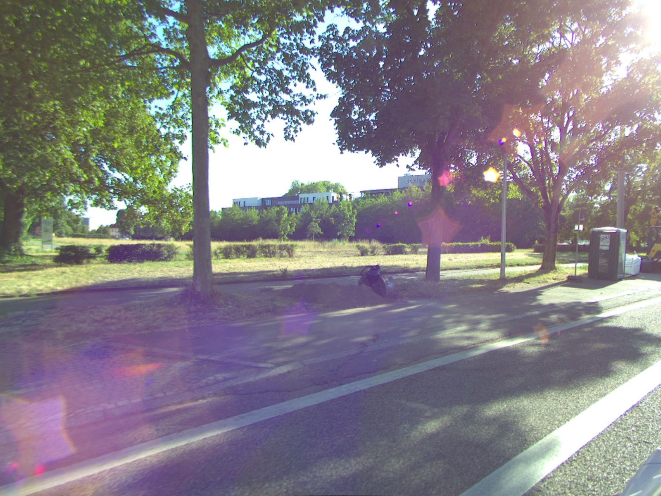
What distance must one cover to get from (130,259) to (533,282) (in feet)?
53.1

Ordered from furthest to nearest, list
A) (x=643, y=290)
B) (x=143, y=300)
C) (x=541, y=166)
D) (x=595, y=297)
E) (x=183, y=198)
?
(x=541, y=166) → (x=183, y=198) → (x=643, y=290) → (x=595, y=297) → (x=143, y=300)

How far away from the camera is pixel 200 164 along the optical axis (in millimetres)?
8078

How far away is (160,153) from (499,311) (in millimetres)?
10222

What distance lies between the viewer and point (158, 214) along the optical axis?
16423 millimetres

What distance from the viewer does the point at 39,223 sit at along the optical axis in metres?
23.7

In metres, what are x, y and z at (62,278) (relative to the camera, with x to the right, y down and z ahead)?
(-7.05, 0.78, 10.99)

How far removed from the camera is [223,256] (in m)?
20.0

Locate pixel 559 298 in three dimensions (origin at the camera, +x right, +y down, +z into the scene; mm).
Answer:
(6402, 1351, 11312)

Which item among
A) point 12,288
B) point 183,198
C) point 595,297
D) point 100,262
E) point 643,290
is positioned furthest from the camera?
point 183,198

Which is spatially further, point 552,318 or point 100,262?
point 100,262

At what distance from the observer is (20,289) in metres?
9.74

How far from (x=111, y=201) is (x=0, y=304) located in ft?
48.8

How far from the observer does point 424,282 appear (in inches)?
515

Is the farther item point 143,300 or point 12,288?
point 12,288

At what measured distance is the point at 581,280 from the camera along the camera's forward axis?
1593cm

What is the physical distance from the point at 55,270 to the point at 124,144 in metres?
5.96

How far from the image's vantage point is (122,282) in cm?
1118

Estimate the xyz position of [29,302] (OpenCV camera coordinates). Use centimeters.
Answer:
(-620, 108, 863)

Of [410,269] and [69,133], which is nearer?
[69,133]

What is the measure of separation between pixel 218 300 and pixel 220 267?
6942 mm

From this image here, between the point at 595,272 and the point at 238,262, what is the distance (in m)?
16.1

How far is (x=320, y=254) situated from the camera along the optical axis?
2328 centimetres
